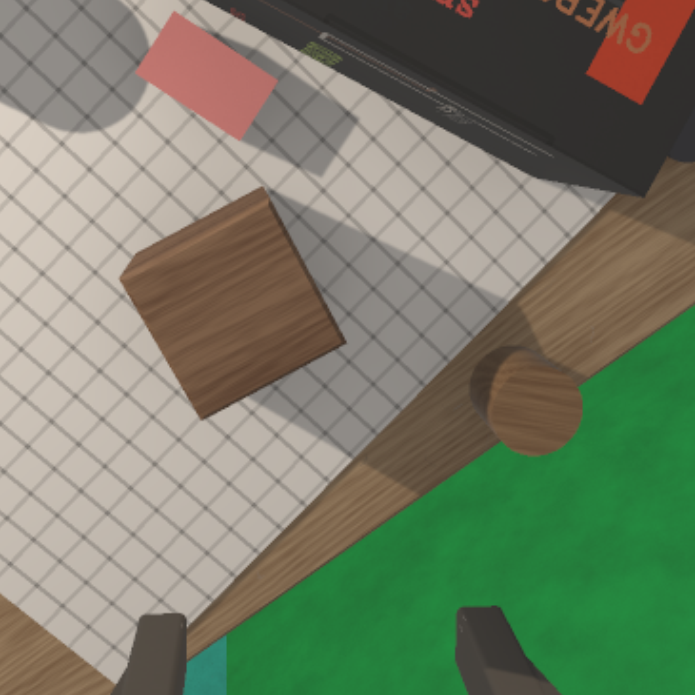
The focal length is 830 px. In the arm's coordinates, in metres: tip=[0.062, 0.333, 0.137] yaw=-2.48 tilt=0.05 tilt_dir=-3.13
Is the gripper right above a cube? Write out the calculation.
Cube: pixel (231, 303)
Going straight down, the gripper lands at: (271, 363)
Gap right in the image ≈ -0.014 m
Gap up in the image ≈ 0.031 m
Image right, in the arm's axes = (cos(yaw), sin(yaw)) = (cos(-2.48), sin(-2.48)) = (-0.789, -0.614)
Image up, in the arm's axes = (-sin(yaw), cos(yaw)) = (0.614, -0.789)
Move = gap right * image right + gap up * image up = -0.014 * (-0.789, -0.614) + 0.031 * (0.614, -0.789) = (0.030, -0.016) m
Target = tip + move = (0.062, 0.333) + (0.030, -0.016) = (0.092, 0.317) m
Distance to move = sqrt(0.030^2 + (-0.016)^2) = 0.034 m
Lined up (within 0.02 m)? 0.034 >= 0.02, so no
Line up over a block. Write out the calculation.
Block: pixel (206, 77)
Going straight down, the gripper lands at: (271, 363)
Gap right in the image ≈ -0.020 m
Gap up in the image ≈ 0.094 m
Image right, in the arm's axes = (cos(yaw), sin(yaw)) = (cos(-2.48), sin(-2.48)) = (-0.789, -0.614)
Image up, in the arm's axes = (-sin(yaw), cos(yaw)) = (0.614, -0.789)
Move = gap right * image right + gap up * image up = -0.020 * (-0.789, -0.614) + 0.094 * (0.614, -0.789) = (0.073, -0.062) m
Target = tip + move = (0.062, 0.333) + (0.073, -0.062) = (0.135, 0.271) m
Distance to move = sqrt(0.073^2 + (-0.062)^2) = 0.096 m
Lined up before moving (within 0.02 m)? 0.096 >= 0.02, so no
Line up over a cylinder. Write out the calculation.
Cylinder: pixel (526, 400)
Going straight down, the gripper lands at: (271, 363)
Gap right in the image ≈ 0.081 m
Gap up in the image ≈ -0.007 m
Image right, in the arm's axes = (cos(yaw), sin(yaw)) = (cos(-2.48), sin(-2.48)) = (-0.789, -0.614)
Image up, in the arm's axes = (-sin(yaw), cos(yaw)) = (0.614, -0.789)
Move = gap right * image right + gap up * image up = 0.081 * (-0.789, -0.614) + (-0.007) * (0.614, -0.789) = (-0.068, -0.044) m
Target = tip + move = (0.062, 0.333) + (-0.068, -0.044) = (-0.006, 0.289) m
Distance to move = sqrt((-0.068)^2 + (-0.044)^2) = 0.081 m
Lined up before moving (within 0.02 m)? 0.081 >= 0.02, so no
